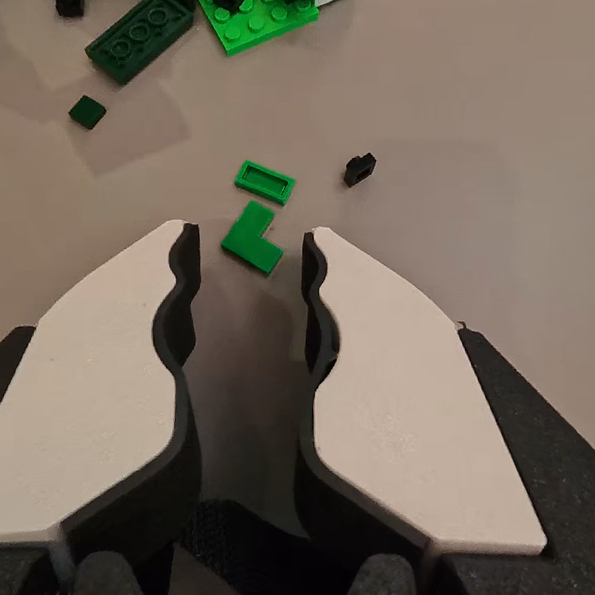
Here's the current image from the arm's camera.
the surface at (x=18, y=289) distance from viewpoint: 146 millimetres.
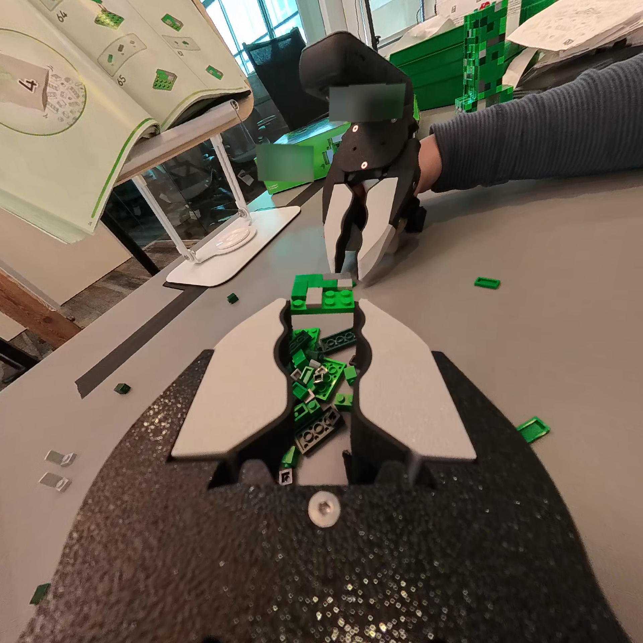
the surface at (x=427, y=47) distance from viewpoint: 585 millimetres.
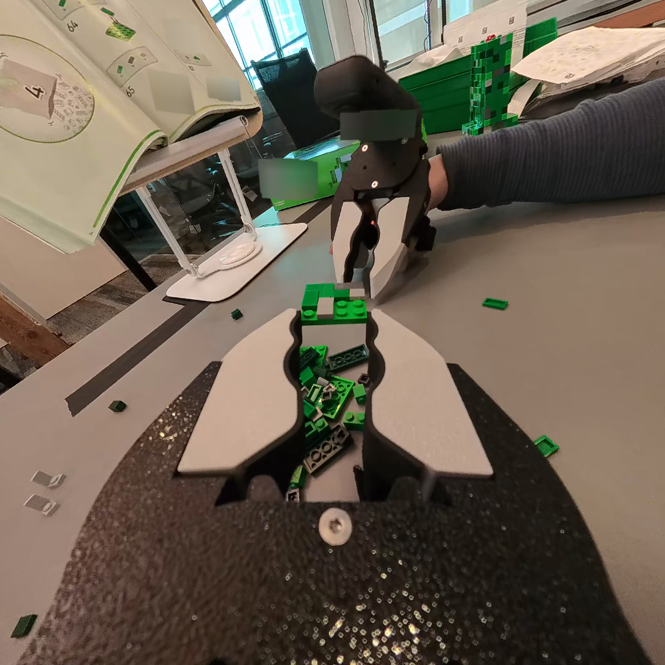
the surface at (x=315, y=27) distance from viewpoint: 3402 millimetres.
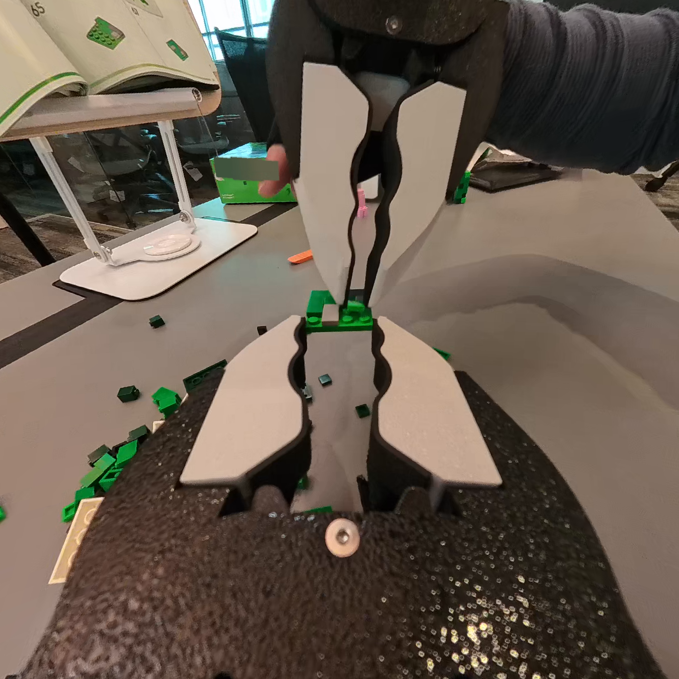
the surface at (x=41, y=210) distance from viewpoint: 2800 millimetres.
